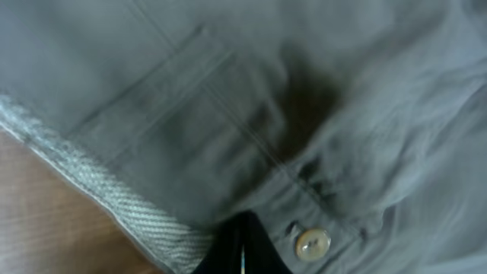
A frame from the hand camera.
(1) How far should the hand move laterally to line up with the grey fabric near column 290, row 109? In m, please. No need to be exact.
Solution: 0.02 metres right
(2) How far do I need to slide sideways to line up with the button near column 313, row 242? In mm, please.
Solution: 31 millimetres right
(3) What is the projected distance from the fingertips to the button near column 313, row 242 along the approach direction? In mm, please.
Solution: about 6 millimetres
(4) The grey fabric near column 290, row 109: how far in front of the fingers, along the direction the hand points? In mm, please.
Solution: about 23 millimetres
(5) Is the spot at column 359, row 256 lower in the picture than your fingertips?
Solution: yes
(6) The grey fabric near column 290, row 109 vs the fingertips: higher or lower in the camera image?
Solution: higher
